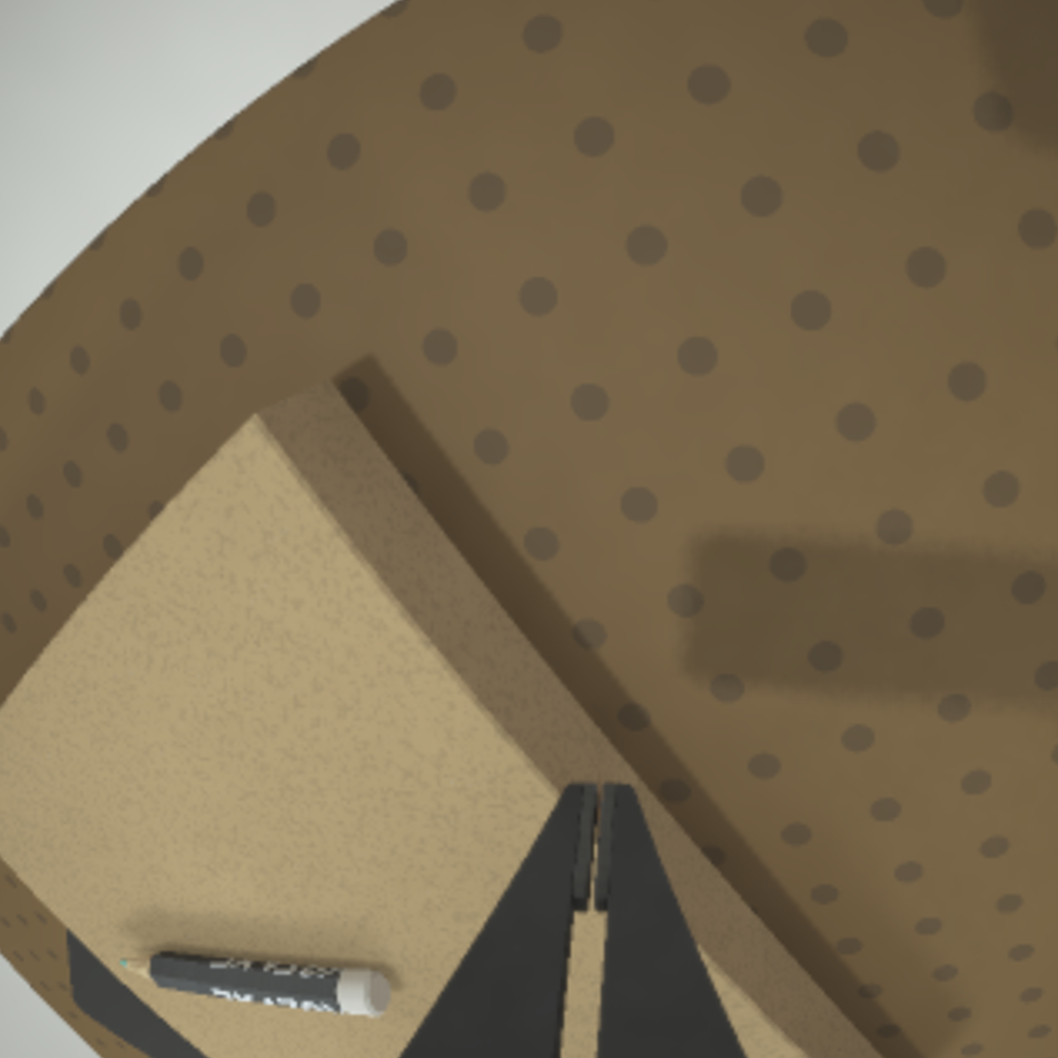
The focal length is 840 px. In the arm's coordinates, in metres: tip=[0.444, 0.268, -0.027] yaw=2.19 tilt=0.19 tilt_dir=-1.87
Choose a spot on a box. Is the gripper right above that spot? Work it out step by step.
Box: at (352, 796)
Spot straight below the gripper: (649, 634)
Offset right in the image ≈ -0.053 m
Offset up in the image ≈ -0.025 m
Image right, in the arm's axes = (cos(yaw), sin(yaw)) = (cos(2.19), sin(2.19)) = (-0.580, 0.814)
Image up, in the arm's axes = (-sin(yaw), cos(yaw)) = (-0.814, -0.580)
Move = offset right * image right + offset up * image up = -0.053 * (-0.580, 0.814) + (-0.025) * (-0.814, -0.580) = (0.051, -0.029) m
New position = tip + move = (0.444, 0.268) + (0.051, -0.029) = (0.495, 0.239) m
Distance to move = sqrt(0.051^2 + (-0.029)^2) = 0.059 m
Lined up (within 0.02 m)? 0.059 >= 0.02, so no
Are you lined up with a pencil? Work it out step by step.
Pencil: at (268, 982)
Spot straight below the gripper: (649, 634)
Offset right in the image ≈ -0.089 m
Offset up in the image ≈ -0.085 m
Image right, in the arm's axes = (cos(yaw), sin(yaw)) = (cos(2.19), sin(2.19)) = (-0.580, 0.814)
Image up, in the arm's axes = (-sin(yaw), cos(yaw)) = (-0.814, -0.580)
Move = offset right * image right + offset up * image up = -0.089 * (-0.580, 0.814) + (-0.085) * (-0.814, -0.580) = (0.121, -0.023) m
New position = tip + move = (0.444, 0.268) + (0.121, -0.023) = (0.565, 0.245) m
Distance to move = sqrt(0.121^2 + (-0.023)^2) = 0.123 m
Lined up (within 0.02 m)? 0.123 >= 0.02, so no
